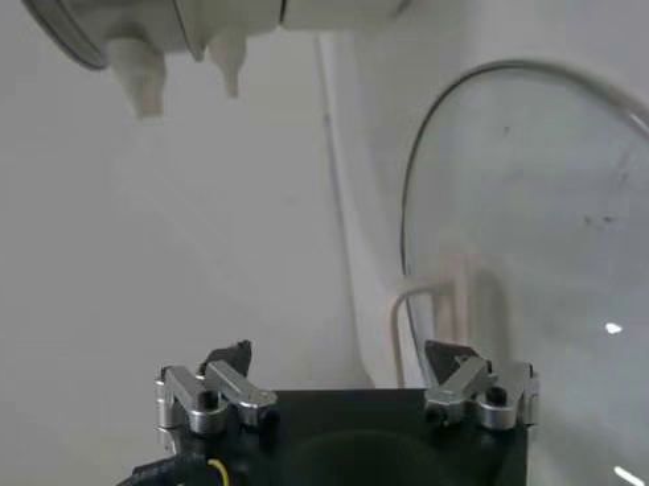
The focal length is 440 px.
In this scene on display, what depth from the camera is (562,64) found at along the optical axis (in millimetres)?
178

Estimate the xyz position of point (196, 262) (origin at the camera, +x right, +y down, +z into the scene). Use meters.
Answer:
(-0.185, 0.028, 0.624)

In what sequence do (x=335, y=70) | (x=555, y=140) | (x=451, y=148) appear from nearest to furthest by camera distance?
1. (x=555, y=140)
2. (x=451, y=148)
3. (x=335, y=70)

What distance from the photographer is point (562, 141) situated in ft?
0.607

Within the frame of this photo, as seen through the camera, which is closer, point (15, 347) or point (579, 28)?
point (579, 28)

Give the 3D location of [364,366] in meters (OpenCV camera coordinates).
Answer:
(0.065, 0.203, 0.717)

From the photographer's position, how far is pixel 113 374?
2.082 ft

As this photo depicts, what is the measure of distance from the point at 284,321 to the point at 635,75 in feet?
1.890

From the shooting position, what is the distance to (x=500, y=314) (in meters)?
0.254

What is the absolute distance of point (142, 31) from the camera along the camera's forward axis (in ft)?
0.805

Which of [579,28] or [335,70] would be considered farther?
[335,70]

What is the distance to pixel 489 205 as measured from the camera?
24.4 cm

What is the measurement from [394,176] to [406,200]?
31 millimetres

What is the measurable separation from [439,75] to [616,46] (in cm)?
12.8

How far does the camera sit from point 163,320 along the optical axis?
632mm

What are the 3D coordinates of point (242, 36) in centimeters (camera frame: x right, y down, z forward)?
(-5.0, -12.6, 26.6)

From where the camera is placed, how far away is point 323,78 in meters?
0.602

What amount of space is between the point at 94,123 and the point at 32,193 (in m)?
0.124

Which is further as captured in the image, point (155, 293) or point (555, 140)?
point (155, 293)

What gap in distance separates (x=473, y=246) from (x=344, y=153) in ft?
1.035

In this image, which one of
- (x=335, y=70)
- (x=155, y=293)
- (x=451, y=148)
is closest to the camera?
(x=451, y=148)

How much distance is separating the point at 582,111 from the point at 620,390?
4.43 inches

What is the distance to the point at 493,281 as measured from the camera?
0.256m
